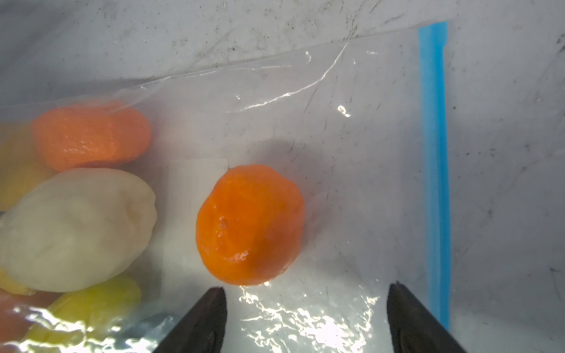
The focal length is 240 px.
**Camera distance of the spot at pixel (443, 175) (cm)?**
About 12.7 cm.

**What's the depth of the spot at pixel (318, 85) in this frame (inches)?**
It's 6.1 in away.

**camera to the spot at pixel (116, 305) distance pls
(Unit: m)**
0.182 m, roughly.

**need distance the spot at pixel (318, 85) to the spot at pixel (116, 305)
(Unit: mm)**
It's about 194 mm.

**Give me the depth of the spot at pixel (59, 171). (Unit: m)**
It's 0.173 m away.

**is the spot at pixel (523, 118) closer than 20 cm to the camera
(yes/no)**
yes

